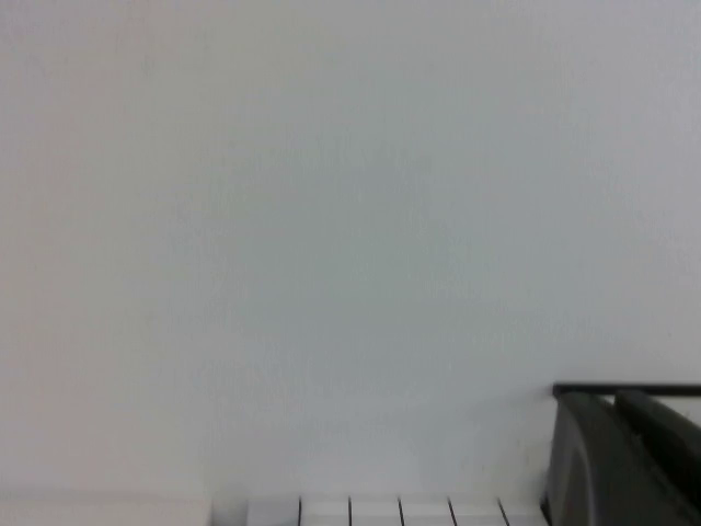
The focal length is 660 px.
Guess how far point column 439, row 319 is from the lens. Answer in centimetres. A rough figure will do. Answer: The camera is 56cm from point column 439, row 319.
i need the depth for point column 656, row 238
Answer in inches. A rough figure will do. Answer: About 21in.
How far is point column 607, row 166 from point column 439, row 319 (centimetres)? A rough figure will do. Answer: Close to 18cm.
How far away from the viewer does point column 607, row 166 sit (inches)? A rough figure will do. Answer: Approximately 21in.
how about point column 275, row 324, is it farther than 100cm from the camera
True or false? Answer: False.
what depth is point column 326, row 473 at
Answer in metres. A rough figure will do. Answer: 0.61m, roughly.
